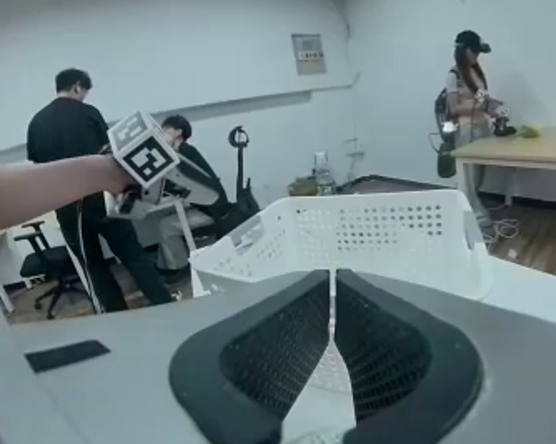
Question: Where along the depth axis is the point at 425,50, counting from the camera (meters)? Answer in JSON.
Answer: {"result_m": 1.92}

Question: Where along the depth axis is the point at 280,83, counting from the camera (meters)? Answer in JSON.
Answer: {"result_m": 2.76}

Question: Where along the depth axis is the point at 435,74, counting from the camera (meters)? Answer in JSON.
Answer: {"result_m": 1.95}

